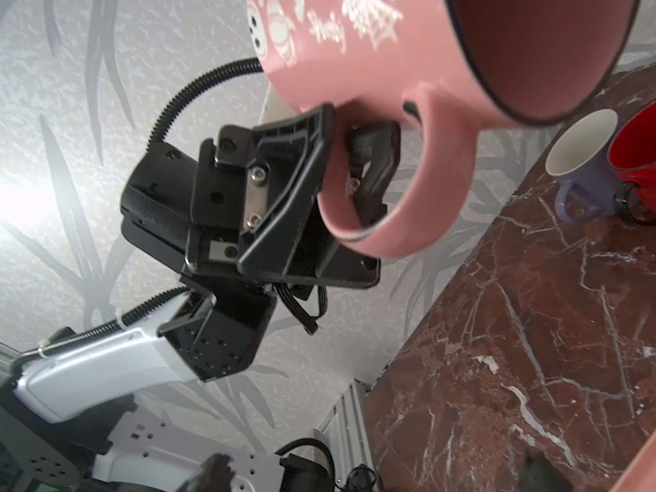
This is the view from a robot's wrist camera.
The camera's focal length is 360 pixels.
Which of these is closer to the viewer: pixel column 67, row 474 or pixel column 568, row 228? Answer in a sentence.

The closer one is pixel column 67, row 474.

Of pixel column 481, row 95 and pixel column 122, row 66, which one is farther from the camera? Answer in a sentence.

Pixel column 122, row 66 is farther.

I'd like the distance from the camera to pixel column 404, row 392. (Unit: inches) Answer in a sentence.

That's 23.2 inches.

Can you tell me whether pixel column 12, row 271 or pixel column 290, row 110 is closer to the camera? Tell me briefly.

Going with pixel column 290, row 110.

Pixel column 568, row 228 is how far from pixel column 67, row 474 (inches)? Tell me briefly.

Estimated: 24.7 inches.

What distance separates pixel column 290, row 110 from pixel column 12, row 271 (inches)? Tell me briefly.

About 29.7 inches.

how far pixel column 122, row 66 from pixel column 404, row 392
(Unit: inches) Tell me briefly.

roughly 26.9 inches

